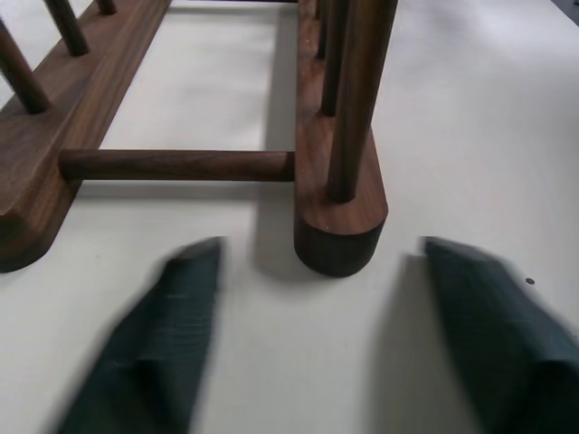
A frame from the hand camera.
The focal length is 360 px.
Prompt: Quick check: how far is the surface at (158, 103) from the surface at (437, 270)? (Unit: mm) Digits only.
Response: 134

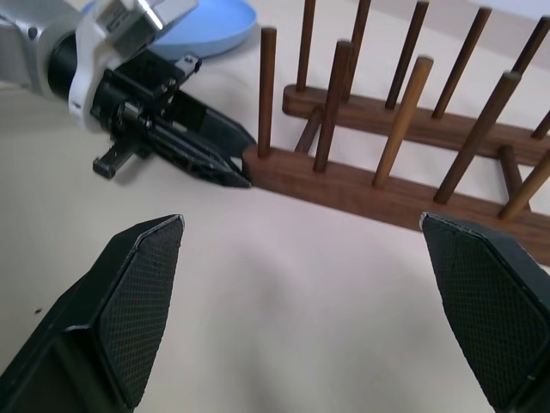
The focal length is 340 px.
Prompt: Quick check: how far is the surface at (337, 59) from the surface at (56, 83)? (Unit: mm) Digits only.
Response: 171

